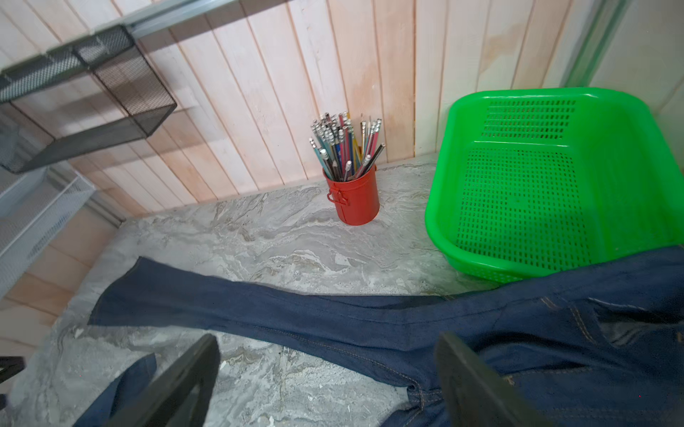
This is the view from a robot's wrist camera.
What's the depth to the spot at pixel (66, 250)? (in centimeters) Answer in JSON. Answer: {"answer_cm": 61.8}
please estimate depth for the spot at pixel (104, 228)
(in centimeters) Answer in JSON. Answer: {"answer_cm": 69.5}
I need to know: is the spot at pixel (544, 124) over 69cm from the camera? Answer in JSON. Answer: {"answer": false}
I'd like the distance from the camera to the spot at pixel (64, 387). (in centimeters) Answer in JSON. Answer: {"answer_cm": 45.3}
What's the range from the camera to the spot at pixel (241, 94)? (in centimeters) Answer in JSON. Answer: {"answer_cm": 50.4}
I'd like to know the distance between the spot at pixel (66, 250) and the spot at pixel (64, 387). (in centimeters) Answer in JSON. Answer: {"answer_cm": 32.6}
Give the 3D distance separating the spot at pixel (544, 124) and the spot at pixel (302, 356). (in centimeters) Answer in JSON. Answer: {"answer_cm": 59.5}
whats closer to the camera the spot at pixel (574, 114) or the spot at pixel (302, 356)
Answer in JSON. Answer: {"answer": "spot at pixel (302, 356)"}
